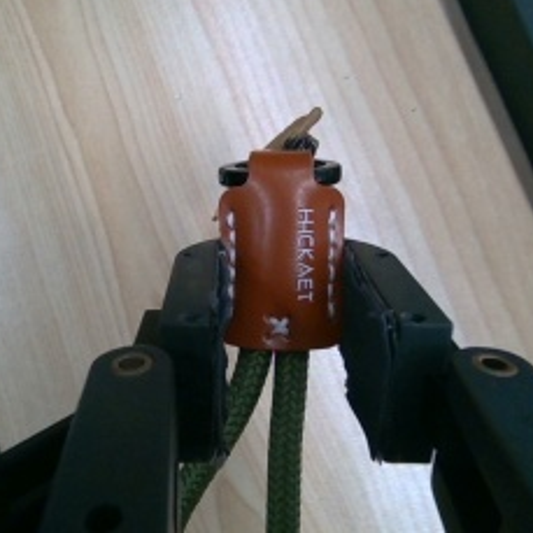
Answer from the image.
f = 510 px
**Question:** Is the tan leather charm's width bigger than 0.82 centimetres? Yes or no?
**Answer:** yes

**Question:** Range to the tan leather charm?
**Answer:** 8.8 centimetres

